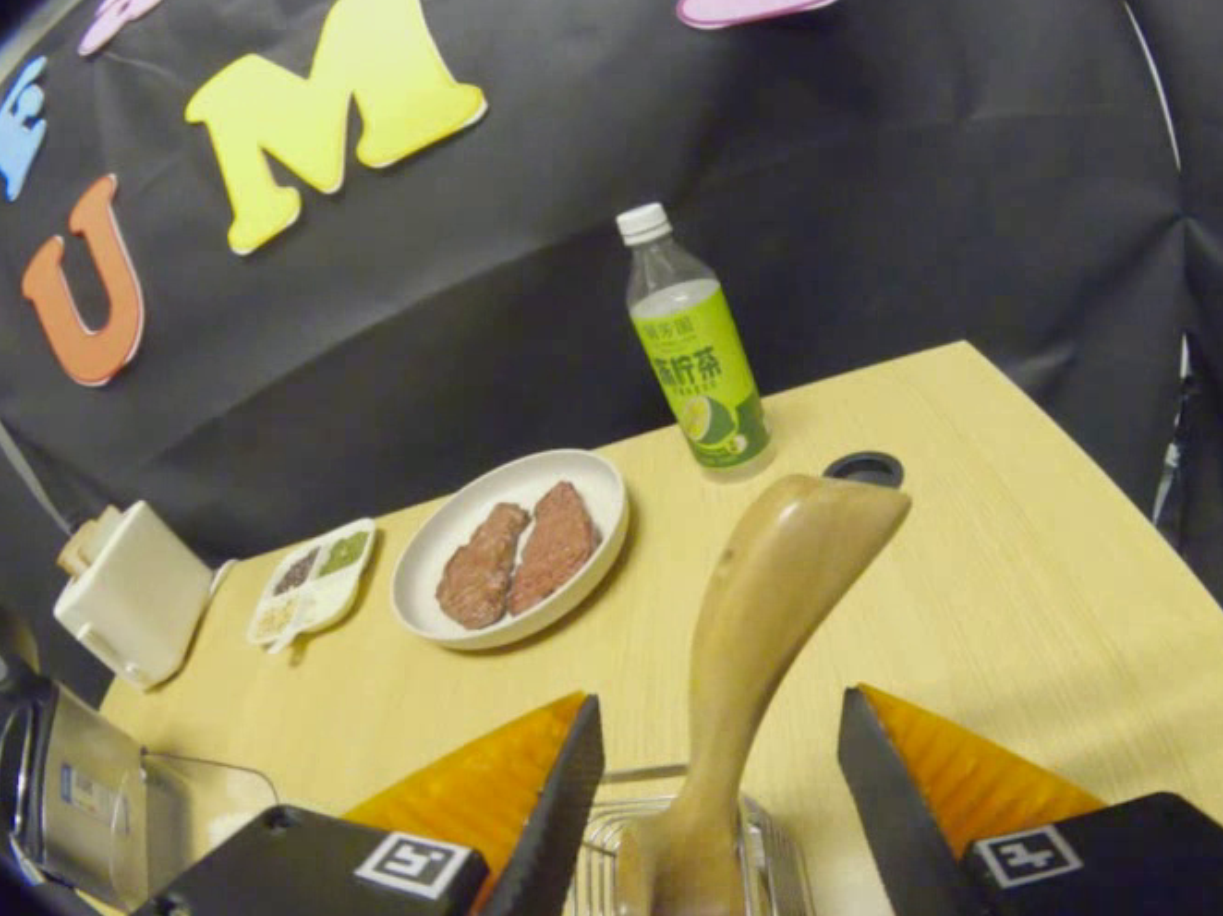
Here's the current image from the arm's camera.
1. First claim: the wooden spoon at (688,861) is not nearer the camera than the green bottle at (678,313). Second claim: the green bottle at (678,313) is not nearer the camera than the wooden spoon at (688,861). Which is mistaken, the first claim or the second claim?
the first claim
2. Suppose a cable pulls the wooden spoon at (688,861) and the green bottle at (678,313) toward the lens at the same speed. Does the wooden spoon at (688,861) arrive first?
yes
